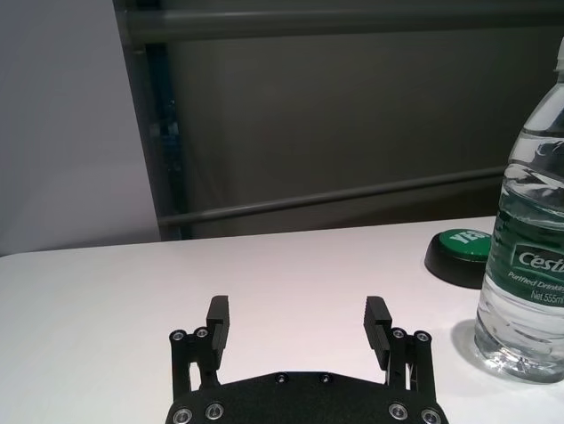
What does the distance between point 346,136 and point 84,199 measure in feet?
2.098

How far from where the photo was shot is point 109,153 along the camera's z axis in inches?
18.23

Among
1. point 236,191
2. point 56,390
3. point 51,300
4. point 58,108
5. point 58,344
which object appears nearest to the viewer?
point 56,390

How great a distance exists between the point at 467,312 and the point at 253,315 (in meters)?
0.201

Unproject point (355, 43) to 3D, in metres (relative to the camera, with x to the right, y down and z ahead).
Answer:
(0.176, -0.404, 0.831)

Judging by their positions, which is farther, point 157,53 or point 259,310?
point 157,53

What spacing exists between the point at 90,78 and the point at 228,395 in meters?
0.452

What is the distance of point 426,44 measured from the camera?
0.867 metres

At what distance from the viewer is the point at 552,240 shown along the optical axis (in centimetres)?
21.2

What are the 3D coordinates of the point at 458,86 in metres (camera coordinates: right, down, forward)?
(0.468, -0.331, 0.920)

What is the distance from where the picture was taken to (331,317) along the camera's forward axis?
1.072 feet

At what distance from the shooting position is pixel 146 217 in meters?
0.503

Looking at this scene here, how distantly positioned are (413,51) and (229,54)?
457mm

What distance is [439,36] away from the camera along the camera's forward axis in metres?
0.867

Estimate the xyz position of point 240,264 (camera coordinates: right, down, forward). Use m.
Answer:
(-0.051, 0.064, 0.432)

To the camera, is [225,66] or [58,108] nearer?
[58,108]

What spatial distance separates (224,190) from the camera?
2.929 feet

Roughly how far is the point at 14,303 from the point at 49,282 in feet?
0.137

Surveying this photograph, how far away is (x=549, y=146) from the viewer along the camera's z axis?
8.12 inches

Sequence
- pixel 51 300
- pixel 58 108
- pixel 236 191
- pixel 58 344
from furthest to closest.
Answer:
pixel 236 191 > pixel 58 108 > pixel 51 300 > pixel 58 344

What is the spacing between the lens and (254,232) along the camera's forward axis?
958 mm

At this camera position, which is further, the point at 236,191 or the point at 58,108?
the point at 236,191

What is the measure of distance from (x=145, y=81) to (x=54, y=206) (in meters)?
0.389
